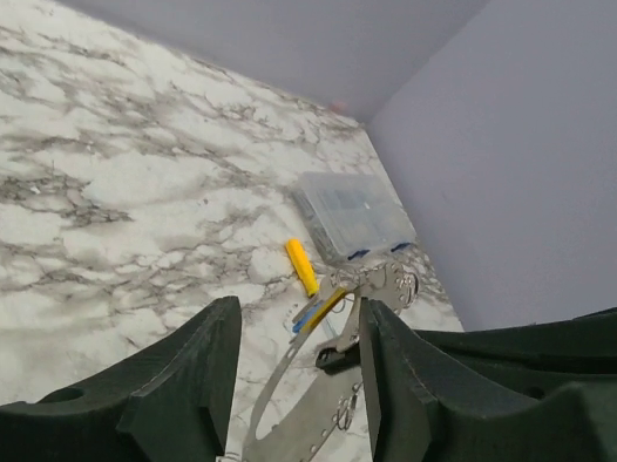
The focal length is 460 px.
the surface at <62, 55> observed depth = 553mm
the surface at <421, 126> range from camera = 931mm
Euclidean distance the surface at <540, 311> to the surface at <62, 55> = 769mm
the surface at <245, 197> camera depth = 617mm
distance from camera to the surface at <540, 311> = 733mm
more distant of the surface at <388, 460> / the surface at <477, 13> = The surface at <477, 13>
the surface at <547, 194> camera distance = 745mm
